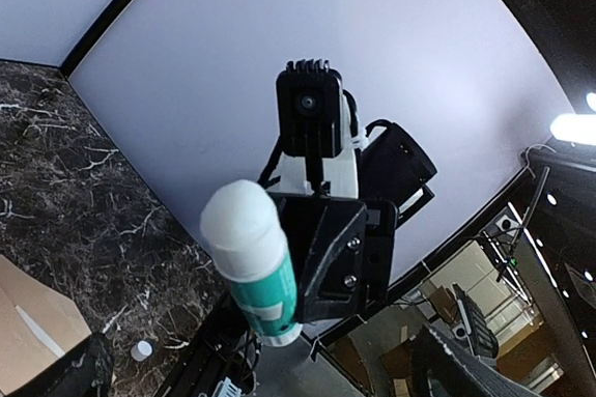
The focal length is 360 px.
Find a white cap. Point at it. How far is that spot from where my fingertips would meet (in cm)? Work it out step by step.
Where the fingertips would meet: at (264, 353), depth ~ 9.2 cm
White cap: at (239, 225), depth ~ 8.9 cm
Ahead = object depth - fingertip depth = 8.9 - 9.2 = -0.3 cm
Right of the fingertips ~ -0.6 cm
Down from the fingertips ~ -3.9 cm
Straight-line distance = sqrt(ahead**2 + right**2 + down**2) = sqrt((-0.3)**2 + (-0.6)**2 + (-3.9)**2) = 4.0 cm
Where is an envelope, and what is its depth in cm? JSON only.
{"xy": [13, 324], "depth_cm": 31.6}
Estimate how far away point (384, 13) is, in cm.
72.4
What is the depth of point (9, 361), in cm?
28.2
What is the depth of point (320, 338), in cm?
84.7
